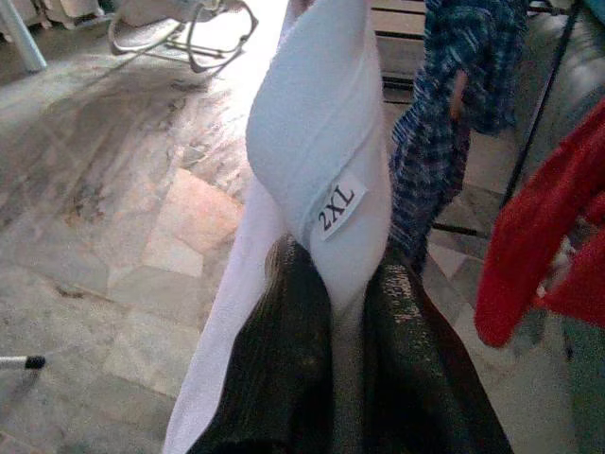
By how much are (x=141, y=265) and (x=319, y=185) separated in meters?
0.96

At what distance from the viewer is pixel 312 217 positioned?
0.07 m

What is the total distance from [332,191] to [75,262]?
104.9cm

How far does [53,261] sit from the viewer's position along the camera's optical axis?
94.1 centimetres

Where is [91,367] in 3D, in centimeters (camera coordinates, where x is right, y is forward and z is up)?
(-42.7, 77.3, -30.0)

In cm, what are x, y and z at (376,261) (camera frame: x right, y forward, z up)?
(1.3, 6.6, -0.7)

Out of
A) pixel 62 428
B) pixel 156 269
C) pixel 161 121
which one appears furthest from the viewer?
pixel 161 121

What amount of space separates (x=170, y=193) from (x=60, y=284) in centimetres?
36.7

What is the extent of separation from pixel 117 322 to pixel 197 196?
0.41 m

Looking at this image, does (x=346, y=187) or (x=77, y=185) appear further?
(x=77, y=185)

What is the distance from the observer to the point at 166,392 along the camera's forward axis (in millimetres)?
742

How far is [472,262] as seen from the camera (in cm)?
92.7

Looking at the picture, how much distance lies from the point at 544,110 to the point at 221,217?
2.836ft

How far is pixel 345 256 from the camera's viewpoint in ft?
0.21

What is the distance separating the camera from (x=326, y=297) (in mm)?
64

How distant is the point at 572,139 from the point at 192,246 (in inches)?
32.44

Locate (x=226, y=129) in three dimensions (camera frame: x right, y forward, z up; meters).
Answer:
(-0.260, 1.334, 0.322)

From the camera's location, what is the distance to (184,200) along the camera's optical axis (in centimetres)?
109.1

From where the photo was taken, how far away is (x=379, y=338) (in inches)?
2.36

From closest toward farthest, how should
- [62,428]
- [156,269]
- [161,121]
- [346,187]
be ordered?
[346,187]
[62,428]
[156,269]
[161,121]

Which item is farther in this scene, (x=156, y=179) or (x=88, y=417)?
(x=156, y=179)

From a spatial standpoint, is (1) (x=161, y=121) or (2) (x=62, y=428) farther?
(1) (x=161, y=121)

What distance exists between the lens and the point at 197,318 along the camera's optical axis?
847mm
